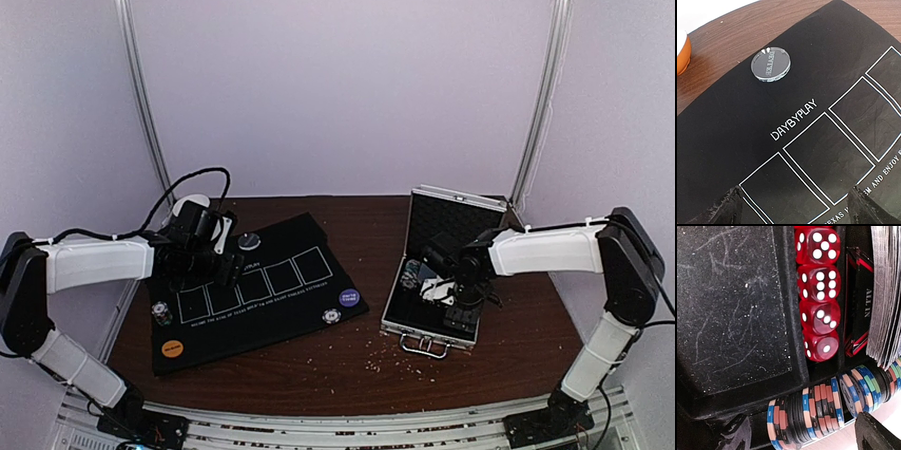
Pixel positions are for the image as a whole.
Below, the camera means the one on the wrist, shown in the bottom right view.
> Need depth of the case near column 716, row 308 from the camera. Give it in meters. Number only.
0.069
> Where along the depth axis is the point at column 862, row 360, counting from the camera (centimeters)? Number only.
10.6
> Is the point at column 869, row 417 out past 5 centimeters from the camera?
yes
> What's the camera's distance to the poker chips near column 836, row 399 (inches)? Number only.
3.5
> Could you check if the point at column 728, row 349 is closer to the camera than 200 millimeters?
yes
